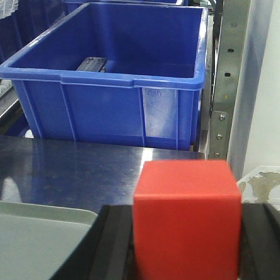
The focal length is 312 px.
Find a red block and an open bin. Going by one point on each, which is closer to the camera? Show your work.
Red block: pixel (187, 230), depth ≈ 9.3 cm
Open bin: pixel (111, 76), depth ≈ 51.1 cm
Depths: 9.3 < 51.1
Closer to the camera: red block
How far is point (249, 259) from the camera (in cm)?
8.6
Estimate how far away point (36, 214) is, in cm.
40.7
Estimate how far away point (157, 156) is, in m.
0.56
